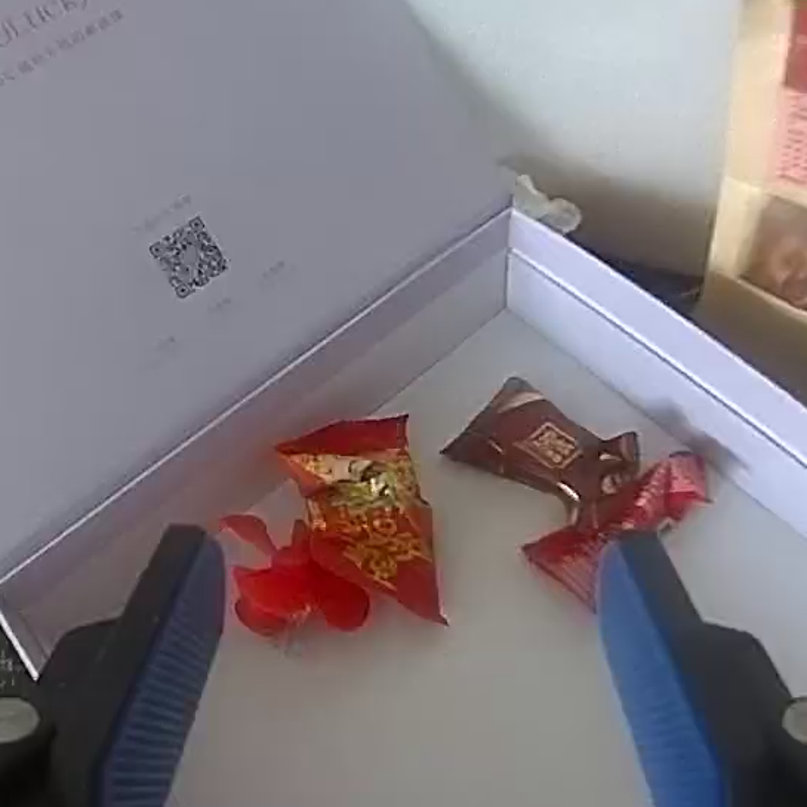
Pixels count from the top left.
**Facing the camera, which way do I nudge the candy @ <521, 440> so it gets nearer the red-gold snack packet @ <373, 526>, my right or left?**
right

**Suppose the picture is reflected across a vertical line. Would the candy @ <521, 440> then sit to the left or right of the red-gold snack packet @ <373, 526>?**
left

